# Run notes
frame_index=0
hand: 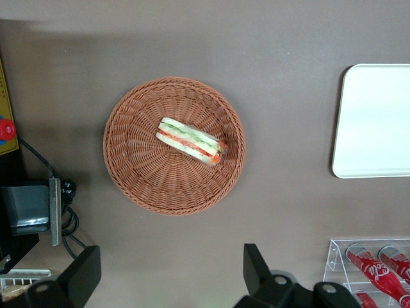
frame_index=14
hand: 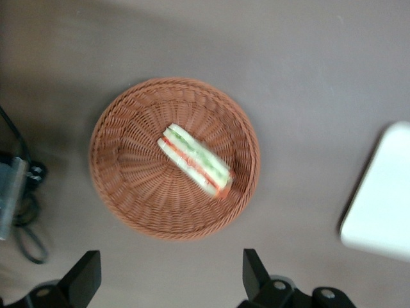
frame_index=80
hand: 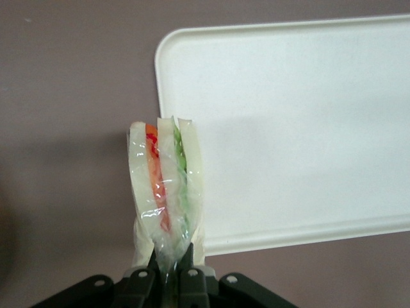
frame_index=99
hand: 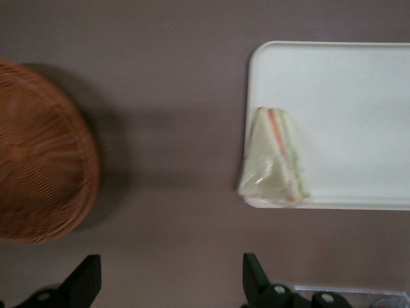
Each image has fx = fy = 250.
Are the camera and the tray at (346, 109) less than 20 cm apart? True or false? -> false
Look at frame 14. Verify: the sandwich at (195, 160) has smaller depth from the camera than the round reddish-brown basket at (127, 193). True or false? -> true
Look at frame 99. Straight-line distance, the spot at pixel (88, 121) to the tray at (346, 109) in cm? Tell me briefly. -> About 41.5 cm apart.
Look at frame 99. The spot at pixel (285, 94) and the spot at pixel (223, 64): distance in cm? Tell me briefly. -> Estimated: 10.8 cm.
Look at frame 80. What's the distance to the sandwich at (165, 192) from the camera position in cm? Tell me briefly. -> 14.1 cm.
